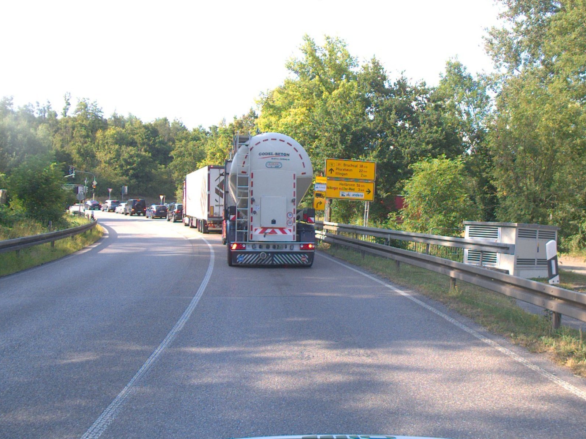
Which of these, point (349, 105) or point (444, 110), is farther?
point (349, 105)

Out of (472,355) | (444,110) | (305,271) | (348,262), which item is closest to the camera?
(472,355)

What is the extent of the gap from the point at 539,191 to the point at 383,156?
619 inches

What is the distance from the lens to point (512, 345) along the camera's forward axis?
7.12 m

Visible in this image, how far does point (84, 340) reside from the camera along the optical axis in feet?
24.1

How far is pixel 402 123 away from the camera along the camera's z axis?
39228 millimetres

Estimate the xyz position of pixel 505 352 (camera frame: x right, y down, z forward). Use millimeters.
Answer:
(2465, 1472, 6777)

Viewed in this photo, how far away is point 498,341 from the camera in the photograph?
24.2ft

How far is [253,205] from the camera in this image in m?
16.9

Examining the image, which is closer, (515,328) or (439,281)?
(515,328)

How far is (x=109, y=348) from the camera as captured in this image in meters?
6.87

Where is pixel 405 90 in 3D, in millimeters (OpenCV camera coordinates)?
(8107, -8887, 42230)

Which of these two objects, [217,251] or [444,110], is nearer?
[217,251]

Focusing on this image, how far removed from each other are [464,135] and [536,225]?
21673 millimetres

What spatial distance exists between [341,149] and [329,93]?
344 inches

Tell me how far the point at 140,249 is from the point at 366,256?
30.4ft

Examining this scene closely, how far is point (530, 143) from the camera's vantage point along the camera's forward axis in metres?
21.1

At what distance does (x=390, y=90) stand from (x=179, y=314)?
1364 inches

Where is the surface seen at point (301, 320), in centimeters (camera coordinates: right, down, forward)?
(13, 142, 874)

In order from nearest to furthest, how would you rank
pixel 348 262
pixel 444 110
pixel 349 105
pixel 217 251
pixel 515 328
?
pixel 515 328, pixel 348 262, pixel 217 251, pixel 444 110, pixel 349 105

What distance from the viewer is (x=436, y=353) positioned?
6644 mm

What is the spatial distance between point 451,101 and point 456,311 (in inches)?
1513

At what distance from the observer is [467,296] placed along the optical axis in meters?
11.4
